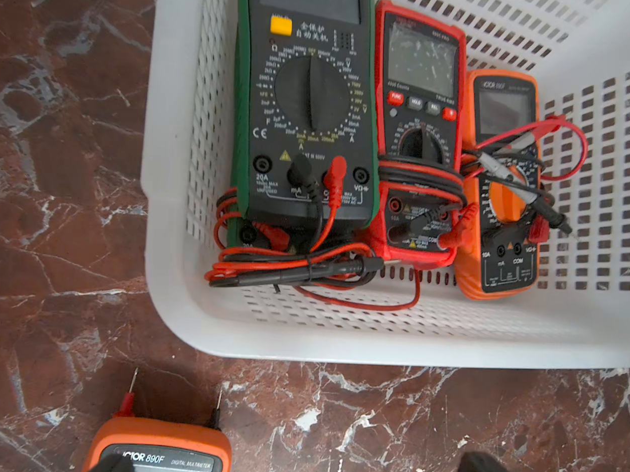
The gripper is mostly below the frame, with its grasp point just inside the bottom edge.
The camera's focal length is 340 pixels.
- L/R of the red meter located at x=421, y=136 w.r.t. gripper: Right.
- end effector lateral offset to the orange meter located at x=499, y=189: Right 0.167 m.
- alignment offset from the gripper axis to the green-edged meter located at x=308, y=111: Right 0.007 m, up 0.081 m.
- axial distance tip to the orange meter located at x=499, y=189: 0.216 m.
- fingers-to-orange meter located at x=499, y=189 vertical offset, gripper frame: Up 0.025 m.
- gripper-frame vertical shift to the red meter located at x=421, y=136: Up 0.065 m.
